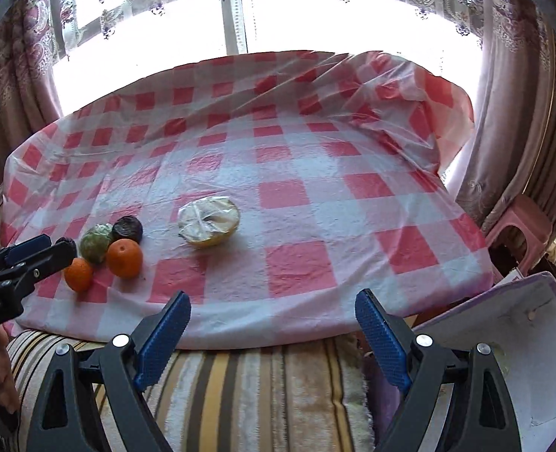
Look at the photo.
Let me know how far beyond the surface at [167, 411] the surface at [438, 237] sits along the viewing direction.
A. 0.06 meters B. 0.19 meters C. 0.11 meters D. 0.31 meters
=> C
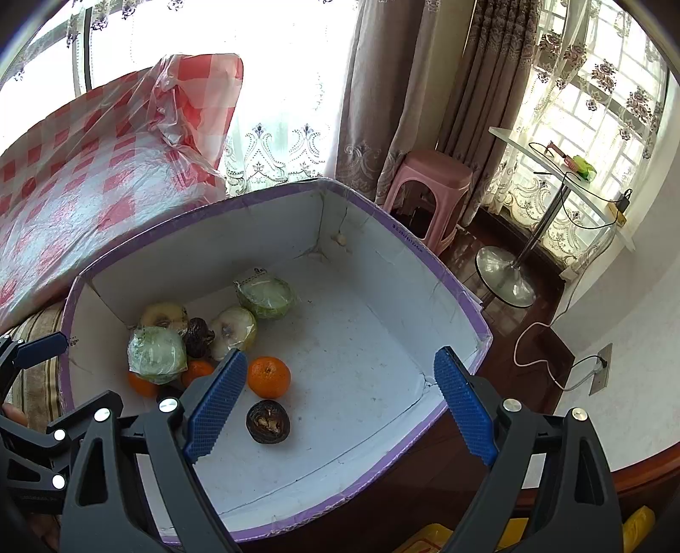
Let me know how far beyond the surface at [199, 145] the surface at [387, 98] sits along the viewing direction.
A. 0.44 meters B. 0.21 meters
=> A
